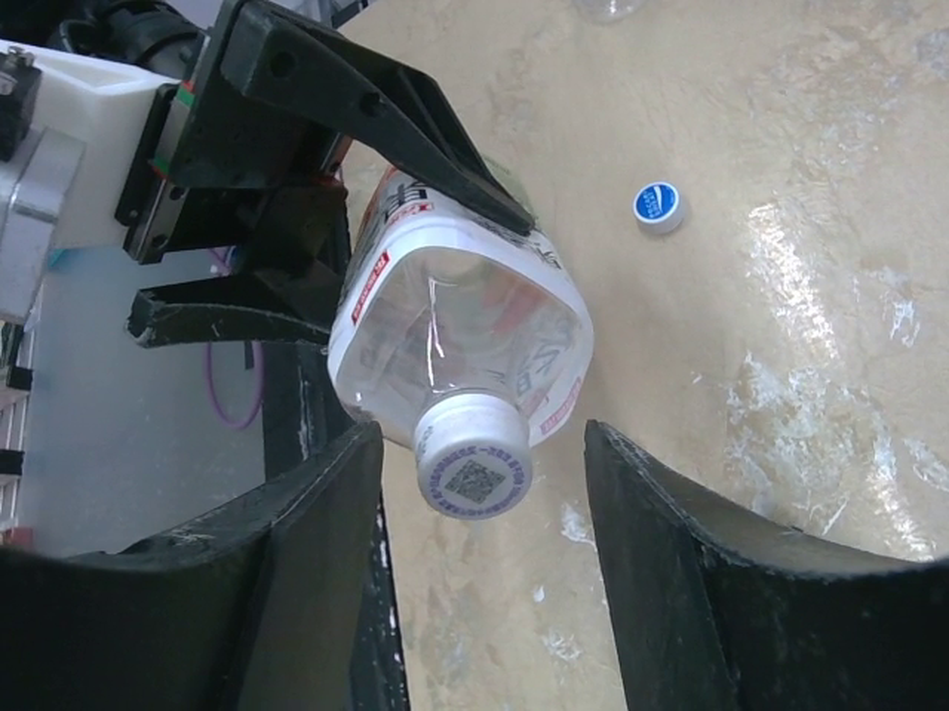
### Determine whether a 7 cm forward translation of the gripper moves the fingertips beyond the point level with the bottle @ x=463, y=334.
yes

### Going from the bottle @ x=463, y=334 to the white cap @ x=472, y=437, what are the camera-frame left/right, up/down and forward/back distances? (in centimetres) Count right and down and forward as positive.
[0.3, 2.6, -2.8]

